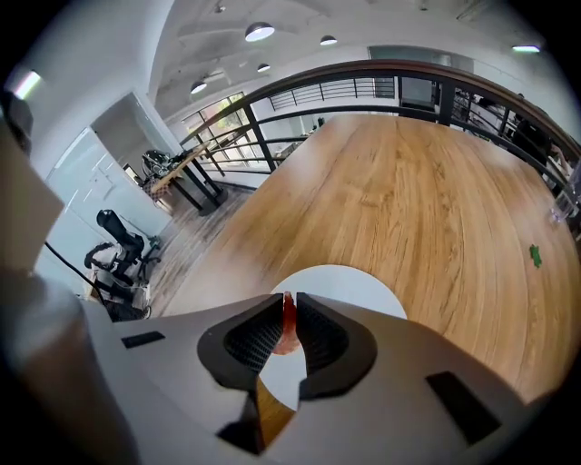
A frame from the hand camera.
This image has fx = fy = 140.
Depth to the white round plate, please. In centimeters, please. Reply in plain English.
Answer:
Roughly 12.6 cm.
